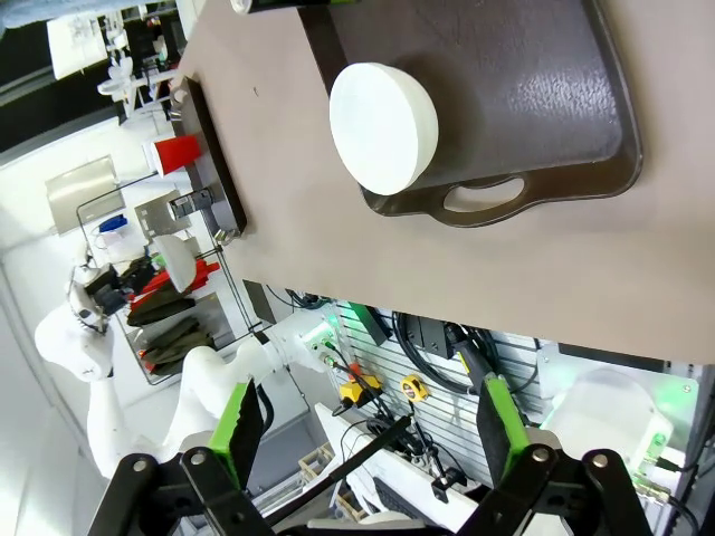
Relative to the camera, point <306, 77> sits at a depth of 45.4 cm.
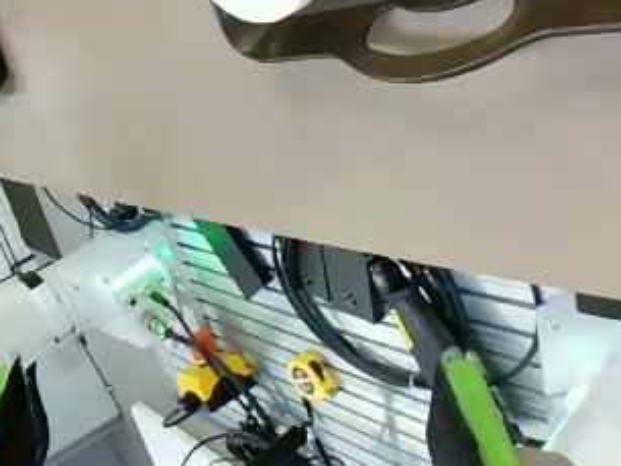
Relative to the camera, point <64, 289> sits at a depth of 100.1 cm.
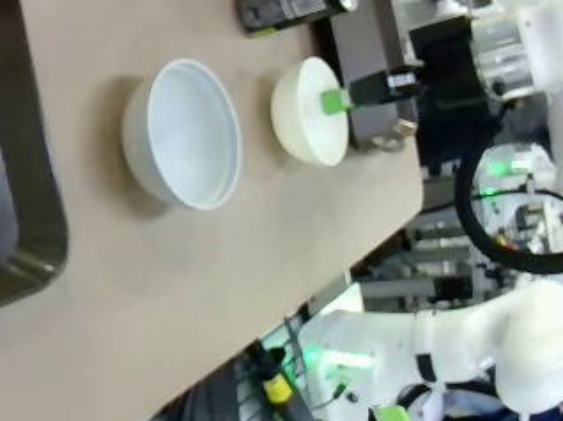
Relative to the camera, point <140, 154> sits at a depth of 44.6 cm.
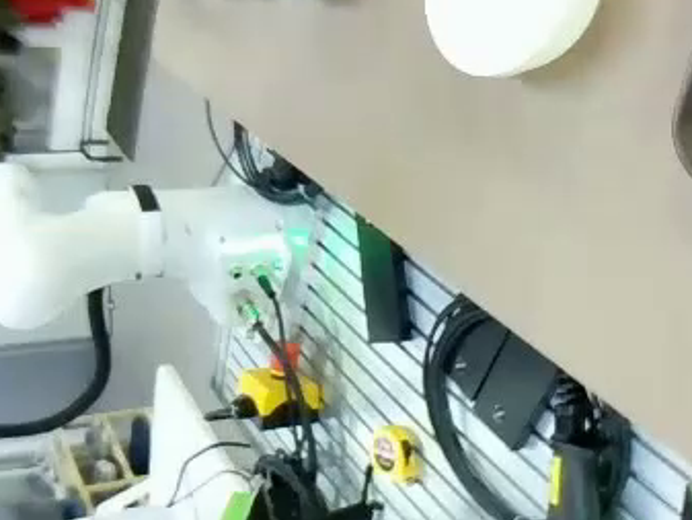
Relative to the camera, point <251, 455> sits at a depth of 103.0 cm.
